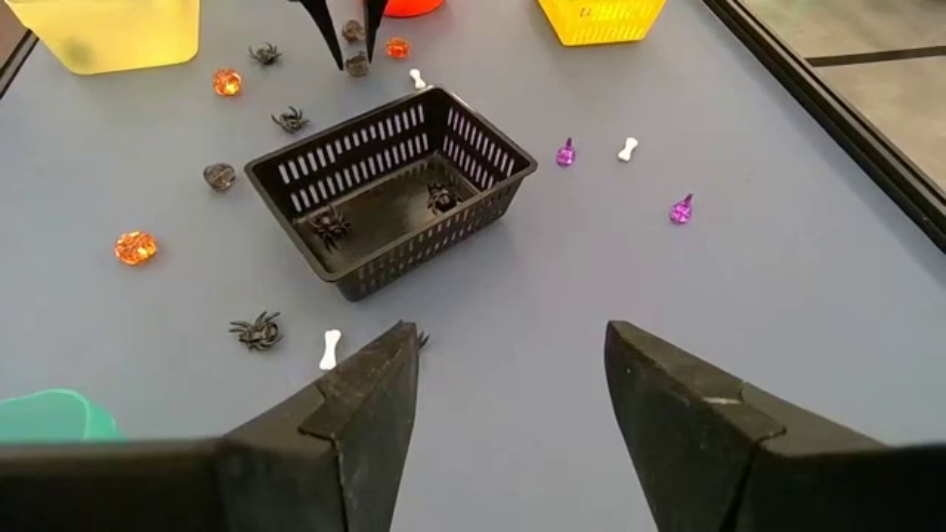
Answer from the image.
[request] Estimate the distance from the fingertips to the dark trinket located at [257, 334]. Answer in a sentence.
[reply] The dark trinket located at [257, 334] lies roughly 8.9 inches from the fingertips.
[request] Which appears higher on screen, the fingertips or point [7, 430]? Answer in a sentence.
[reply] In the photo, the fingertips appear higher than point [7, 430].
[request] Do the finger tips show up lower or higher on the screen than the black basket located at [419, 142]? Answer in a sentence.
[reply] In the frame, the finger tips appear lower than the black basket located at [419, 142].
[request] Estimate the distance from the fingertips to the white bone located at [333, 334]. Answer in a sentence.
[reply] The white bone located at [333, 334] lies roughly 8.0 inches from the fingertips.
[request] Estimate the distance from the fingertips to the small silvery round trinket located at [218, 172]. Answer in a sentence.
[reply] The small silvery round trinket located at [218, 172] lies roughly 12.9 inches from the fingertips.
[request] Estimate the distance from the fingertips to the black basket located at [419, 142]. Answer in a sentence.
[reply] The black basket lies roughly 11.4 inches from the fingertips.
